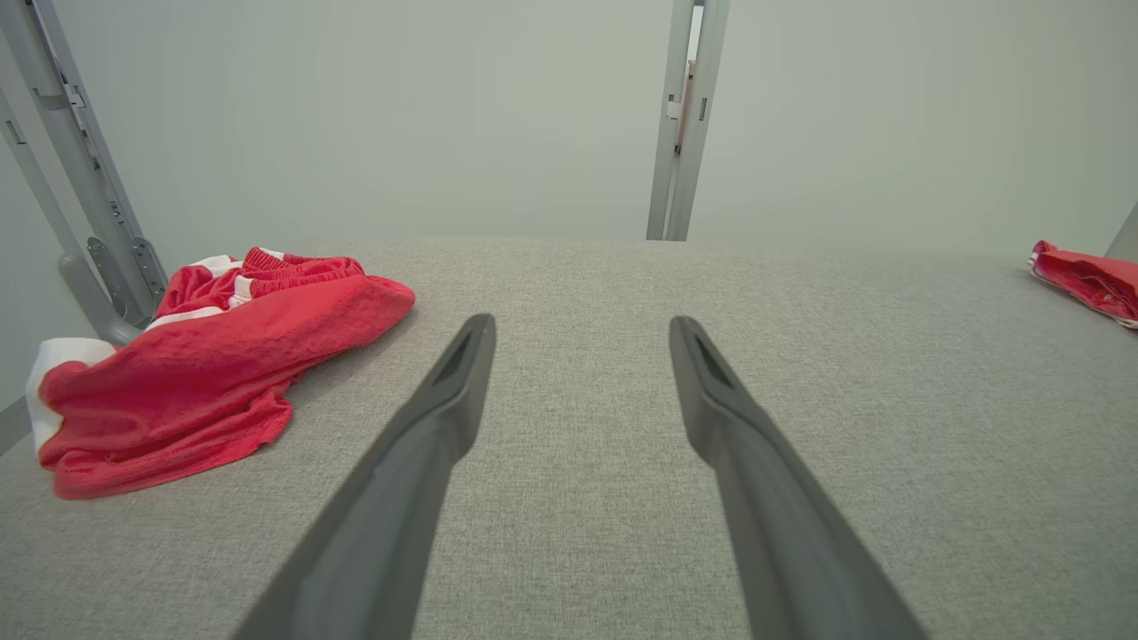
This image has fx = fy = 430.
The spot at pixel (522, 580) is 0 in above the table.
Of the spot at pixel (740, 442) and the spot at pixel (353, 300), the spot at pixel (740, 442) is higher.
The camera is 8 in above the table.
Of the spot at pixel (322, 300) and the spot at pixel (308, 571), the spot at pixel (308, 571) is higher.
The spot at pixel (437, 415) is 6 in above the table.
